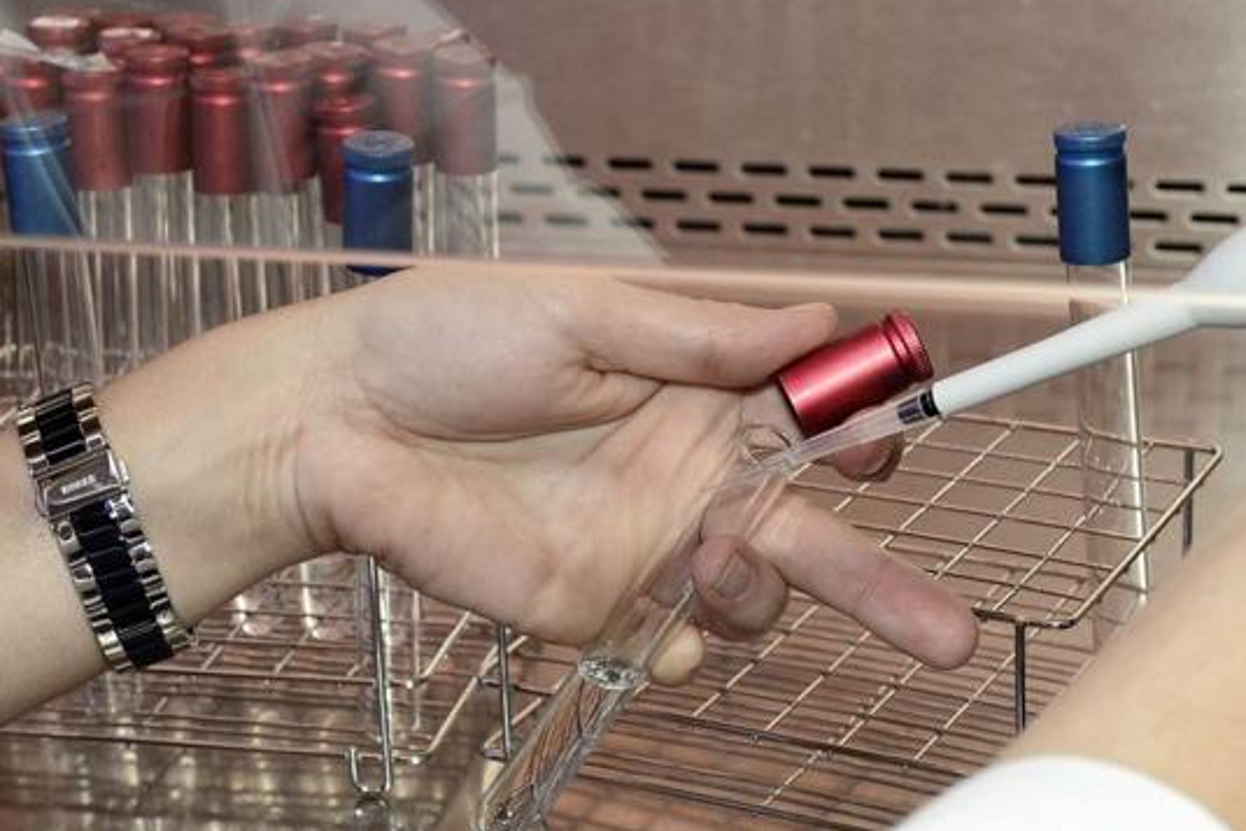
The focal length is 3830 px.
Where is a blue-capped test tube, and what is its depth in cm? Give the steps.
Position in the image: (385, 592)
Edge pixels: (373, 133), (385, 787)
Size in pixels = sqrt((385 - 373)**2 + (787 - 133)**2) = 654 px
Actual size ~ 15.9 cm
Distance from the camera = focal length * actual size / size in pixels = 3830 * 15.9 / 654 = 93.1 cm
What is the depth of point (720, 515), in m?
0.85
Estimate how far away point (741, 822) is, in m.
0.87
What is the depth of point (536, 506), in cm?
92.5
